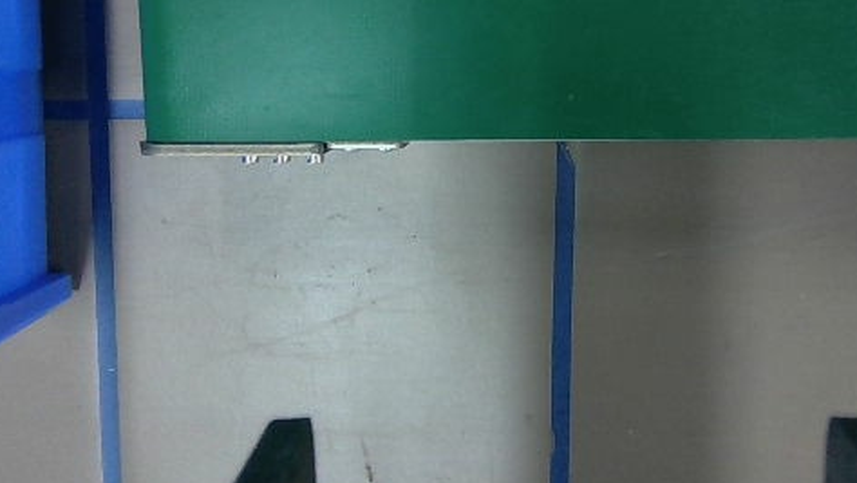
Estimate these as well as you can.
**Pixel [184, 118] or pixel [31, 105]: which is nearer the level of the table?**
pixel [31, 105]

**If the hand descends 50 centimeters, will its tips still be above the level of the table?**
no

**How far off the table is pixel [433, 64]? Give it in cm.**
7.1 centimeters

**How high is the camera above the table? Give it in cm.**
42.8 centimeters

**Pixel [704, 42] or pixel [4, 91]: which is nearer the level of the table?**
pixel [4, 91]

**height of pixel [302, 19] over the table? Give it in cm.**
7.0 centimeters

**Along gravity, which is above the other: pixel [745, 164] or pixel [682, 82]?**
pixel [682, 82]

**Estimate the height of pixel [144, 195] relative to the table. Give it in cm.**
0.0 centimeters

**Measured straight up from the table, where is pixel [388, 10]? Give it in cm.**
7.0 centimeters

